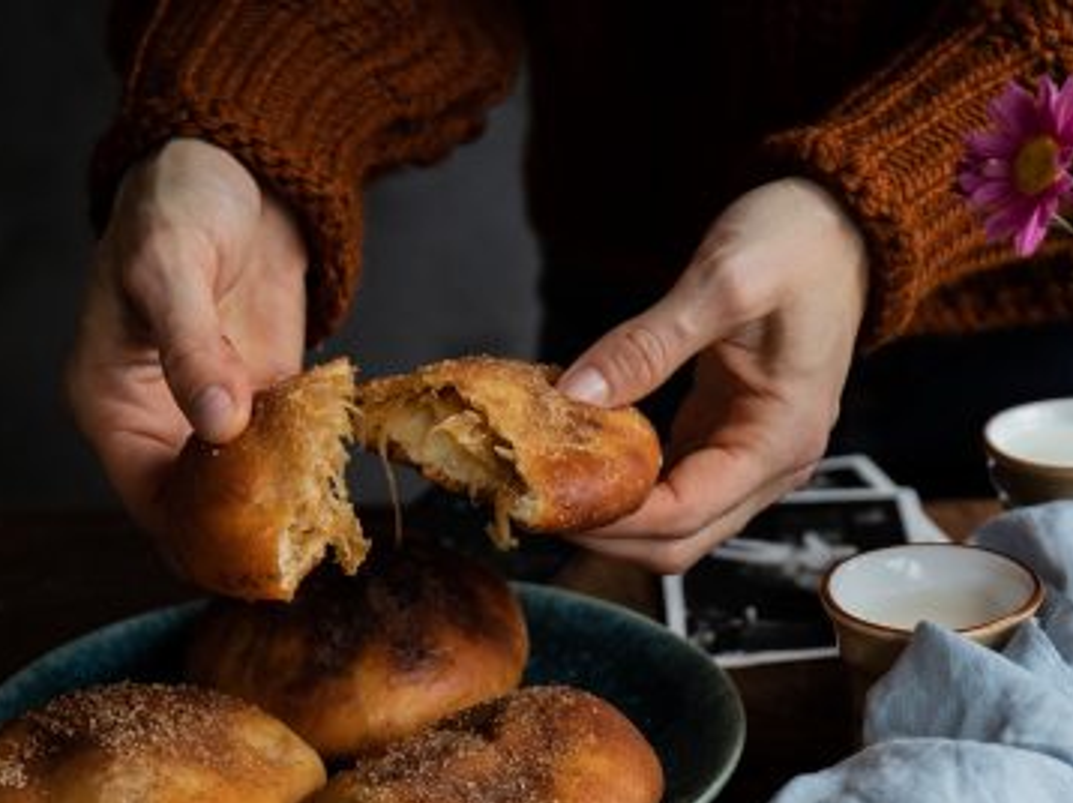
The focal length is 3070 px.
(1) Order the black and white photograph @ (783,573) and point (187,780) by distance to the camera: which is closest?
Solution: Point (187,780), I think.
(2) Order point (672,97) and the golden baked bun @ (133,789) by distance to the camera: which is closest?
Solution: The golden baked bun @ (133,789), I think.
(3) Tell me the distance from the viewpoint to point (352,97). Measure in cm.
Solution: 116.6 cm from the camera.
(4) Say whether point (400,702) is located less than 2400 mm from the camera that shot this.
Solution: Yep
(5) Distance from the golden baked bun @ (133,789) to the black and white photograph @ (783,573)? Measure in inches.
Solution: Estimated: 13.0 in.
